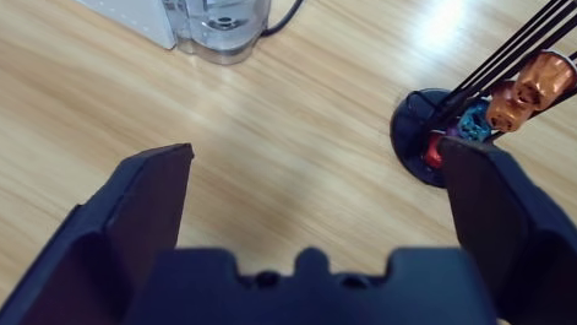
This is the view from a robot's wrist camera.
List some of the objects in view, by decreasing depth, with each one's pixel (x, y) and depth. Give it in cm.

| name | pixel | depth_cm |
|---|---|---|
| blue coffee capsule | [473, 125] | 28.4 |
| copper coffee capsule | [505, 113] | 25.0 |

